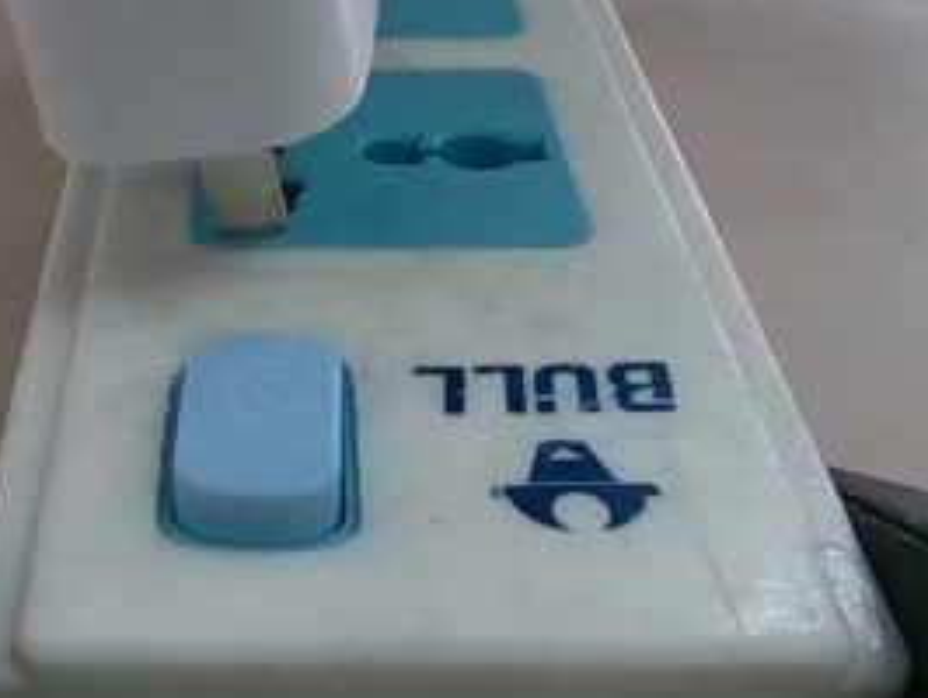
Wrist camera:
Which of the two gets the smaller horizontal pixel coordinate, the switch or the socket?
the switch

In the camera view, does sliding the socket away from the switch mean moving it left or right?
right

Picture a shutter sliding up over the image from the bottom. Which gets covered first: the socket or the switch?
the switch

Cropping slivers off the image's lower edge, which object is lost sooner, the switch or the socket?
the switch

